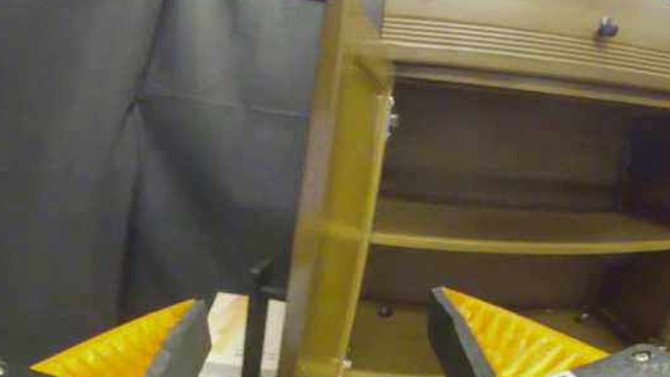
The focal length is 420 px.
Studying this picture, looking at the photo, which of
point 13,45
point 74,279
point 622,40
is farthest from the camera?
point 74,279

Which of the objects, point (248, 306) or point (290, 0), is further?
point (290, 0)

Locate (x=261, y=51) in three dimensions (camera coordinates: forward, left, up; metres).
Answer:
(1.036, 0.200, 0.417)

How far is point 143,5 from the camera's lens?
90.5 centimetres

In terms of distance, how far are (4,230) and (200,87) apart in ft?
2.127

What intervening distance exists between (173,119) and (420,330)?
2.729ft

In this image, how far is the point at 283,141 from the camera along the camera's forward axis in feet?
3.464

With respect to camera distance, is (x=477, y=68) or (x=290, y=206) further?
(x=290, y=206)

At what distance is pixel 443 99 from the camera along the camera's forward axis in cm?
82.5

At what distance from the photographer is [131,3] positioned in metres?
0.862

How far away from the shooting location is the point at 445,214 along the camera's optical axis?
0.687 meters

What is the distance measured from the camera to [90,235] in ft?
2.788

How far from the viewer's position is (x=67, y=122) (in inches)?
29.60

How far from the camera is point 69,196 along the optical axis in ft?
2.576

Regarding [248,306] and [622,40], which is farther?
[622,40]

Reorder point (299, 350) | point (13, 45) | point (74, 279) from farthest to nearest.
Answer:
point (74, 279), point (13, 45), point (299, 350)

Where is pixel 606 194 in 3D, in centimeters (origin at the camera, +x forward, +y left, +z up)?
(81.7, -63.7, -5.3)

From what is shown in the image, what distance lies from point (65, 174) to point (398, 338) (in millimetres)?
796

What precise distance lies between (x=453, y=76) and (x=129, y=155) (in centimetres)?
83.5

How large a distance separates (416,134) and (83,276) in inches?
33.62

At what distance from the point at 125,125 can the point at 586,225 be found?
1.041 metres

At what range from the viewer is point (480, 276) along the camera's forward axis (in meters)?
0.902

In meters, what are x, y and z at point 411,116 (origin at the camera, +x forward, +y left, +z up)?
(0.840, -0.162, 0.167)
